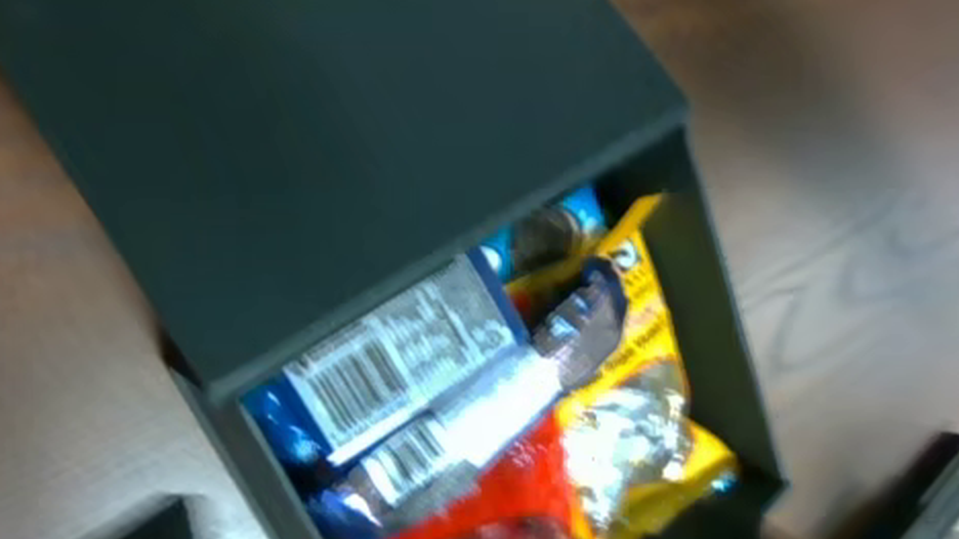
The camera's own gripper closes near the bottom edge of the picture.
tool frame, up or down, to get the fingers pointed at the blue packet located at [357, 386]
Down.
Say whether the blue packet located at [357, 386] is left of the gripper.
Yes
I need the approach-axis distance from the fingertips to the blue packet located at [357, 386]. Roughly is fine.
0.10 metres.
